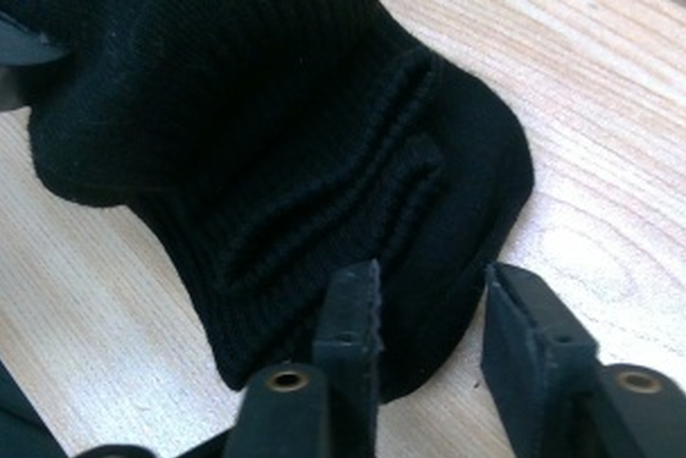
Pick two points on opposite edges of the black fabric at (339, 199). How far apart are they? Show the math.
Actual size ≈ 9.4 cm
Edges: (73, 199), (524, 199)
Apparent size = 524 - 73 = 451 px
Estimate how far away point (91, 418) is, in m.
0.138
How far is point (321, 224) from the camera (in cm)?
10.2
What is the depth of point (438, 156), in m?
0.100
